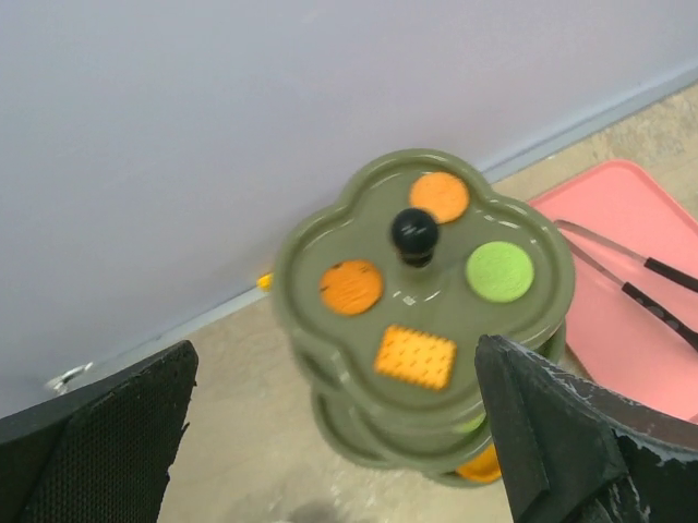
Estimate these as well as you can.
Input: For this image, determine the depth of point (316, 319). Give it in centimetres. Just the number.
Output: 32.2
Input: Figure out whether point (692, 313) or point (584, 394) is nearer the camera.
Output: point (584, 394)
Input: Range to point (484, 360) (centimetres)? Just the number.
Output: 13.9
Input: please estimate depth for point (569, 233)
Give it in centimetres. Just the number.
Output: 58.0
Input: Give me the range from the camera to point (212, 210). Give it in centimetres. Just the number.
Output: 51.3
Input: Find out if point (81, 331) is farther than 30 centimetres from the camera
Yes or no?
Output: yes
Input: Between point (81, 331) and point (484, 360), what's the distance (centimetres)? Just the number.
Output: 57.8
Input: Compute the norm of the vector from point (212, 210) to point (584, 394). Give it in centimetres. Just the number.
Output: 47.2
